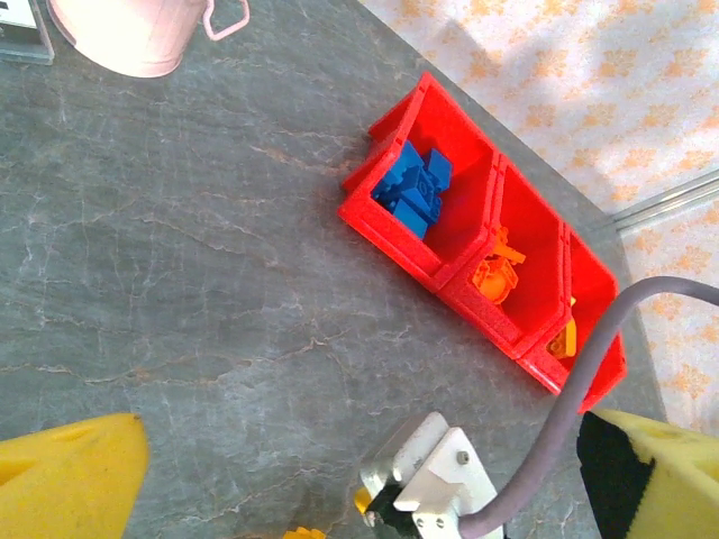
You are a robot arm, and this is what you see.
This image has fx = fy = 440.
How far does the surface at <269, 57> sit from the surface at <171, 60>? Tell me briefly.

It's about 11.6 centimeters.

Say the depth of the surface at <455, 54>. Tell me briefly.

The camera is 64.3 centimeters from the surface at <455, 54>.

How far back from the surface at <367, 329> is the surface at <675, 149> along the optical axis? Tell me briefly.

The surface at <675, 149> sits 39.2 centimeters further back.

Relative to the camera, is the surface at <171, 60> farther off than the surface at <700, 49>?

Nope.

need distance the surface at <455, 54> to the surface at <675, 149>
Tell me briefly.

roughly 44.5 centimeters

Out of the surface at <269, 57> and the surface at <215, 357>, which is closer in? Tell me briefly.

The surface at <215, 357> is nearer the lens.

Can you measure the surface at <367, 329> to the surface at <700, 49>? Tell me briefly.

Just about 63.8 centimeters.

